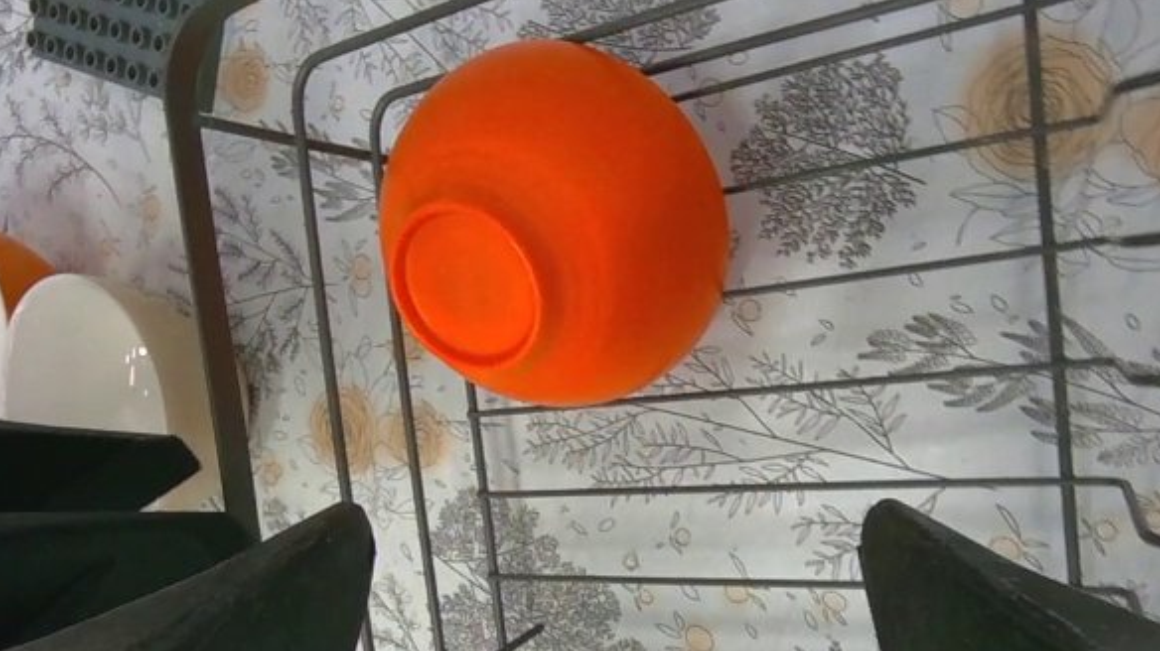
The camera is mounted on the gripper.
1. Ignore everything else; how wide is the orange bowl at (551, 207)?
3.8 inches.
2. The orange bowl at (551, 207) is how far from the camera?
8.6 inches.
